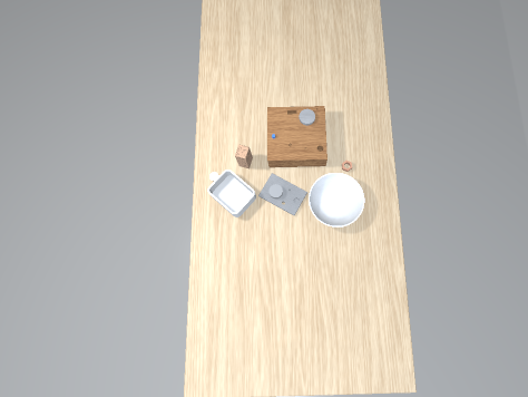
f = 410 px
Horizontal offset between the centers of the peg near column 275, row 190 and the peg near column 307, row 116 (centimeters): 21
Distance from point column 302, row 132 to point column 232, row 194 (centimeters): 25
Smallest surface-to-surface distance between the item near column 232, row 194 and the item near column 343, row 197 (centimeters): 14
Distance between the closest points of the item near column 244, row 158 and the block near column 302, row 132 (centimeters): 4
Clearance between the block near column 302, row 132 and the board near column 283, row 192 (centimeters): 2
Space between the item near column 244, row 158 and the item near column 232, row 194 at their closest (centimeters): 3
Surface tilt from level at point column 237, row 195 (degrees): 0
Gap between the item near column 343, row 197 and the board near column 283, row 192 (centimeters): 2
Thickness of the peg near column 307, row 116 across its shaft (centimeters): 4
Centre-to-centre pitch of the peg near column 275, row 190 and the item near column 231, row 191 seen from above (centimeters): 11
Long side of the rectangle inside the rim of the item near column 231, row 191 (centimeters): 9
